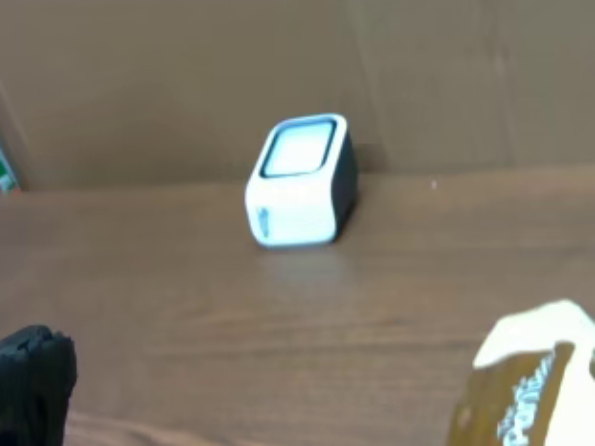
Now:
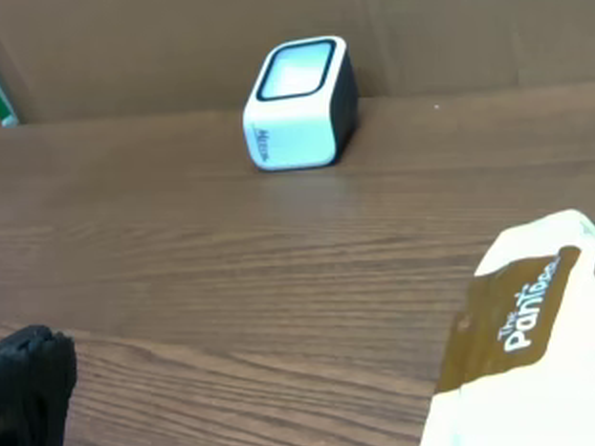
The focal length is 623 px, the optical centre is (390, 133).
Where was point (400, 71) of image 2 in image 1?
[399, 149]
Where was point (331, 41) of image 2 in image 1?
[333, 120]
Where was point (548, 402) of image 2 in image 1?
out of view
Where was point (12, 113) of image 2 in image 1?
[13, 177]
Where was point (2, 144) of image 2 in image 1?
[3, 213]
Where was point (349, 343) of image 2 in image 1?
[349, 431]
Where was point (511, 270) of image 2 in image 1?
[508, 363]
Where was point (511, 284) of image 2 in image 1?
[508, 377]
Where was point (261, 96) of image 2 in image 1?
[263, 173]
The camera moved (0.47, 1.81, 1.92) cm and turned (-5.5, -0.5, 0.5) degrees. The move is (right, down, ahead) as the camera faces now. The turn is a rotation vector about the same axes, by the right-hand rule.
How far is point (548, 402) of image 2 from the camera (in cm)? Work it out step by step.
In image 1: out of view, so can't triangulate
Depth ≈ 22.1 cm
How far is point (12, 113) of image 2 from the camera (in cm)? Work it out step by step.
In image 1: (13, 177)
Lens distortion: small
With the camera's turn undone = (13, 177) rotated by (5.5, 0.5, -0.5) degrees = (21, 120)
Disparity in x = 21 − 12 = 9 px, too small to triangulate
Depth ≈ 101.1 cm
